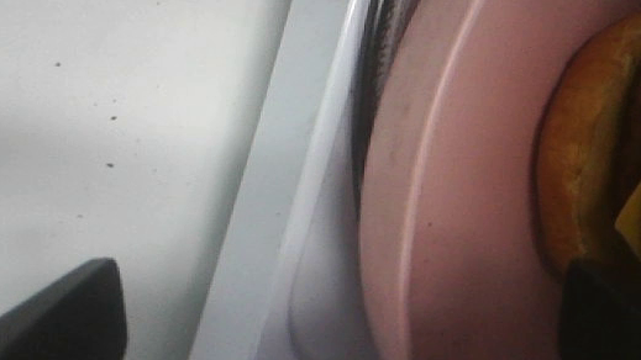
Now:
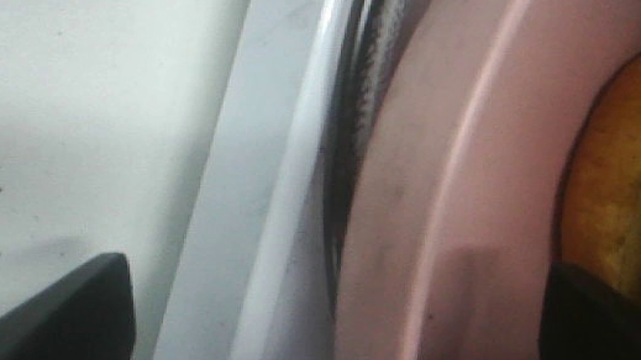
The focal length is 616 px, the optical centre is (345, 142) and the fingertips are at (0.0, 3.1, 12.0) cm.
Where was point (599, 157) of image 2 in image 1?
[565, 107]
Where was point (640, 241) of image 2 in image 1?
[595, 171]
